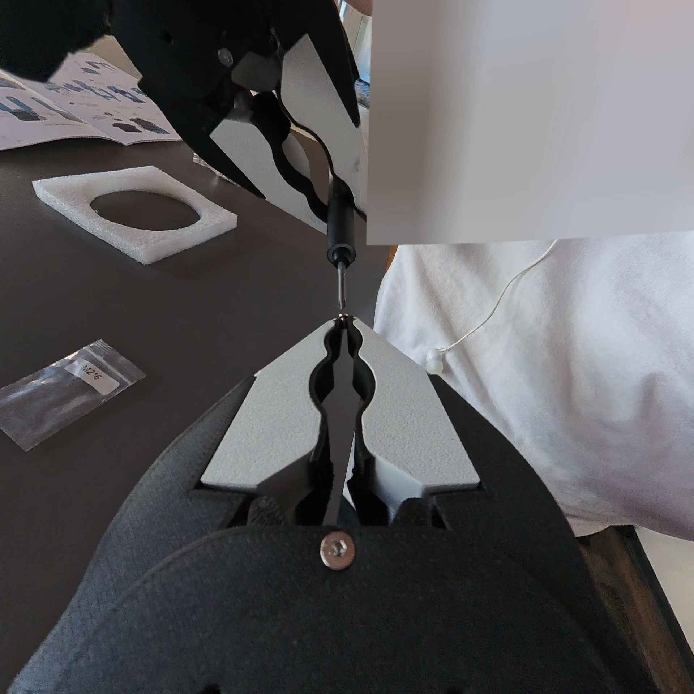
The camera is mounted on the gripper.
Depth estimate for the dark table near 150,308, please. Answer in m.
About 0.22 m
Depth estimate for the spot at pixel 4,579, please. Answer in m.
About 0.12 m
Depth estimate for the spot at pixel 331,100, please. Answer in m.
About 0.14 m
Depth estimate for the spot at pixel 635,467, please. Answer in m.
About 0.16 m
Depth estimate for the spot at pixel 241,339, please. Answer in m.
About 0.23 m
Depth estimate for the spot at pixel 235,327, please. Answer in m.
About 0.24 m
